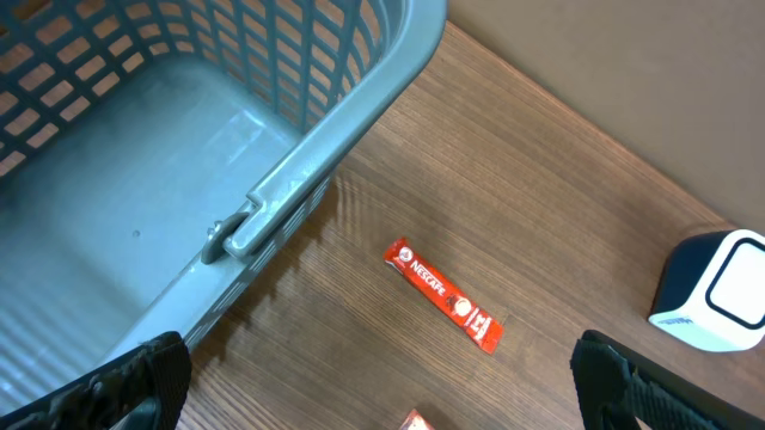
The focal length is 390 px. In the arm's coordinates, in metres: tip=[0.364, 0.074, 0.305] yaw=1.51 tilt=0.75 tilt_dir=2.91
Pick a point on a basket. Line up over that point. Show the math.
Basket: at (189, 106)
Where the gripper would land: (333, 332)
Offset right in the image ~ -0.162 m
Offset up in the image ~ 0.226 m
Image right, in the arm's axes = (cos(yaw), sin(yaw)) = (cos(1.51), sin(1.51)) = (0.061, 0.998)
Image up, in the arm's axes = (-sin(yaw), cos(yaw)) = (-0.998, 0.061)
Move = offset right * image right + offset up * image up = -0.162 * (0.061, 0.998) + 0.226 * (-0.998, 0.061) = (-0.235, -0.148) m
Target = tip + move = (0.364, 0.074) + (-0.235, -0.148) = (0.129, -0.074) m
Distance to move = sqrt((-0.235)**2 + (-0.148)**2) = 0.278 m
Lined up to begin with (within 0.02 m)? 0.278 >= 0.02, so no
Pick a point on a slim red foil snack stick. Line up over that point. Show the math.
Slim red foil snack stick: at (482, 327)
Where the gripper would land: (333, 332)
Offset right in the image ~ 0.158 m
Offset up in the image ~ 0.006 m
Image right, in the arm's axes = (cos(yaw), sin(yaw)) = (cos(1.51), sin(1.51)) = (0.061, 0.998)
Image up, in the arm's axes = (-sin(yaw), cos(yaw)) = (-0.998, 0.061)
Move = offset right * image right + offset up * image up = 0.158 * (0.061, 0.998) + 0.006 * (-0.998, 0.061) = (0.004, 0.158) m
Target = tip + move = (0.364, 0.074) + (0.004, 0.158) = (0.368, 0.232) m
Distance to move = sqrt(0.004**2 + 0.158**2) = 0.158 m
Lined up to begin with (within 0.02 m)? 0.158 >= 0.02, so no
